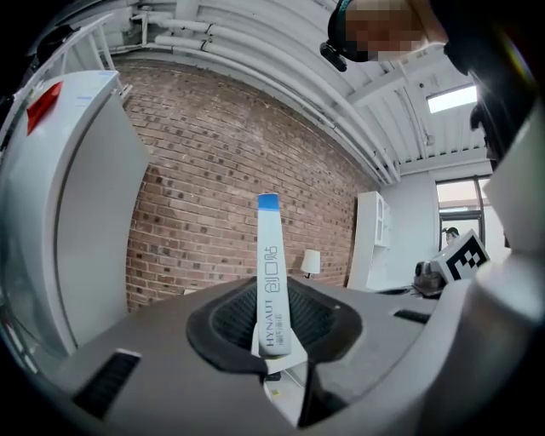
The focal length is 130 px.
### How far apart are the surface at (222, 254) and the surface at (202, 286) in real space, point to point, in centimeters?
Estimated: 25.8 centimetres.

### Quick one: depth of the surface at (202, 286), in centimeters?
The surface at (202, 286) sits about 71.6 centimetres away.

### How far apart, point to point, are the surface at (172, 283) and the surface at (339, 162), in centimeters?
Looks like 205.6 centimetres.

### depth check: the surface at (222, 254) vs the surface at (339, 162), which is farther
The surface at (339, 162).

### Work out how far the surface at (329, 166) is from the camera's viewpoint. Measure in centimeters.
136.3 centimetres or so.

### What's the camera depth reading for the surface at (340, 255), in centimeters?
Maybe 140.8 centimetres.

### So how far away from us is the surface at (201, 253) in this picture, in centimeters?
Somewhere near 73.2 centimetres.

